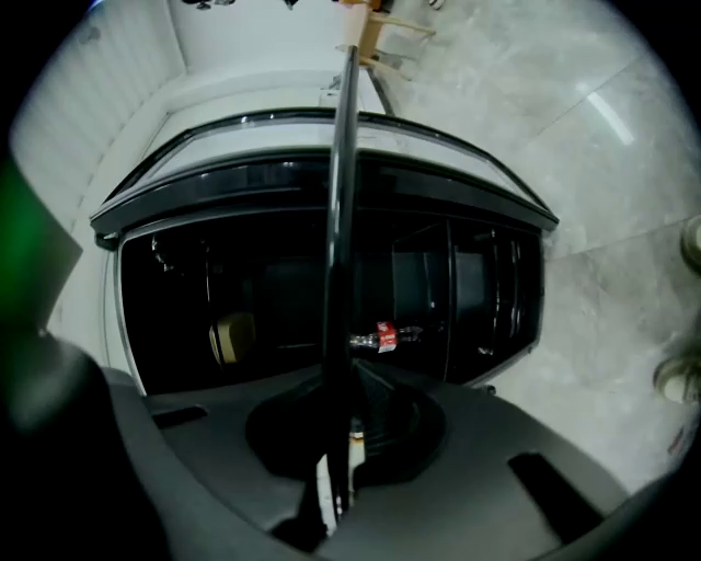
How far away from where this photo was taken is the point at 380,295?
538 millimetres

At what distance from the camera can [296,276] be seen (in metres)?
0.499

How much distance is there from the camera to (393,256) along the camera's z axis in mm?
548

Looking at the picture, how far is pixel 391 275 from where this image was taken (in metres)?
0.545

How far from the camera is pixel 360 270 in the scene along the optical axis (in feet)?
1.723

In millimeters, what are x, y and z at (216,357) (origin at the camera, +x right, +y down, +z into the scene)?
(-328, 187, 308)

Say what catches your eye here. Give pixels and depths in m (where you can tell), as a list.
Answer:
- red-labelled bottle [386, 336]: 0.316 m
- shelf [296, 247]

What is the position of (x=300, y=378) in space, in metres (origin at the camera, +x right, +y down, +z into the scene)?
(-0.027, 0.051, 0.075)

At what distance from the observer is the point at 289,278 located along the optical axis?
0.494m

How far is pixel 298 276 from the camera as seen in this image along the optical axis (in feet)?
1.643

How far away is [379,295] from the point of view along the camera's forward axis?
53.7cm
